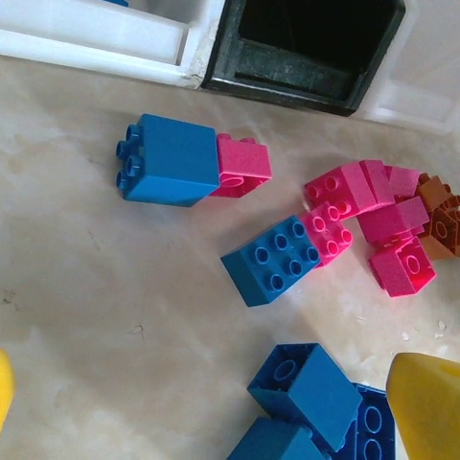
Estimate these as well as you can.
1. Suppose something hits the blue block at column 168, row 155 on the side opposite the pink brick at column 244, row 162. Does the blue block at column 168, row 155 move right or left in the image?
right
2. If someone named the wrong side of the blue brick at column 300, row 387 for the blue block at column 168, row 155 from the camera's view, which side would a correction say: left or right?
left
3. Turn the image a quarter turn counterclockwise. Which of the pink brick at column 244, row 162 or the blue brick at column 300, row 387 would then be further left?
the pink brick
